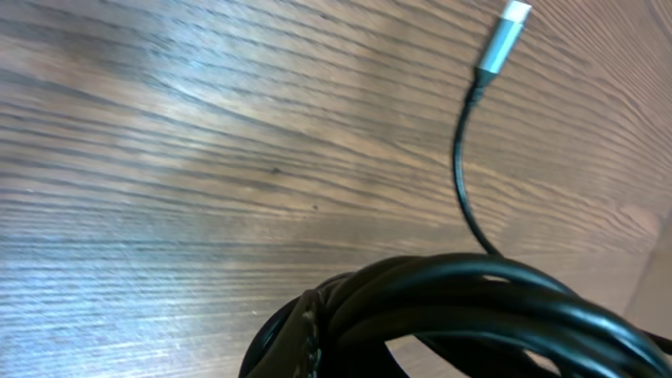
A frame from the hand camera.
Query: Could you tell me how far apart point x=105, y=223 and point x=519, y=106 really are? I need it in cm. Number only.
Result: 29.5
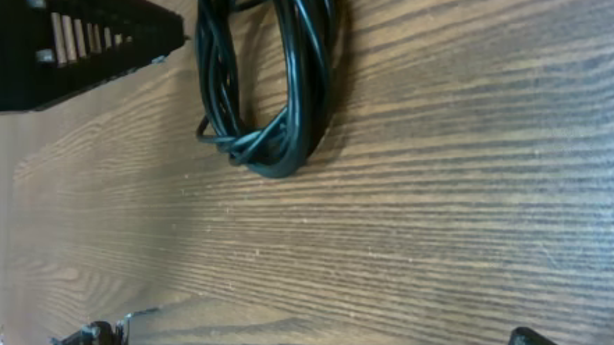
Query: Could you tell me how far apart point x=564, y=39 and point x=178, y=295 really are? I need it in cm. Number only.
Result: 27.0
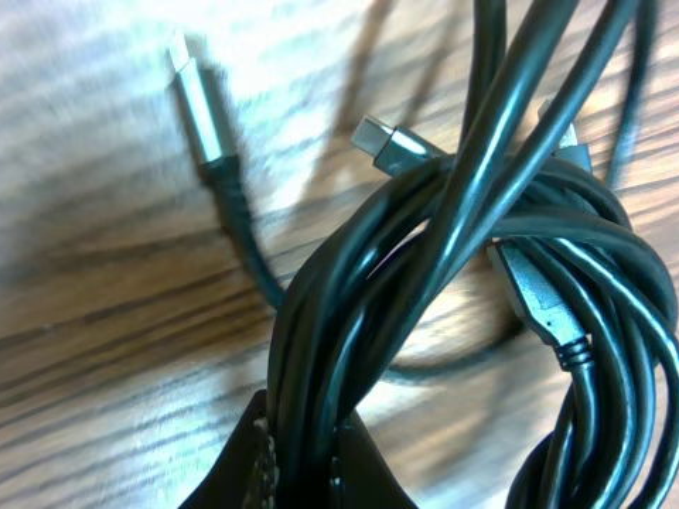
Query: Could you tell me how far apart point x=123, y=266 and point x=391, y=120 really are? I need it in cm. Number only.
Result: 7.5
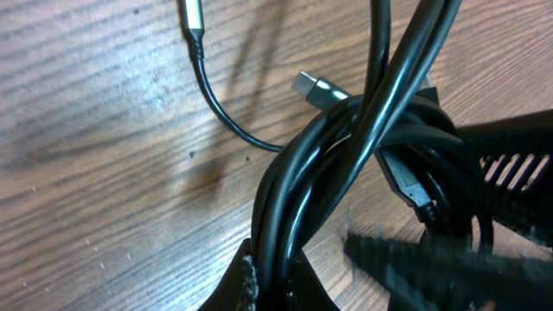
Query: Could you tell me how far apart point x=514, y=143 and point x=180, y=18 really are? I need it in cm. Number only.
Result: 17.1
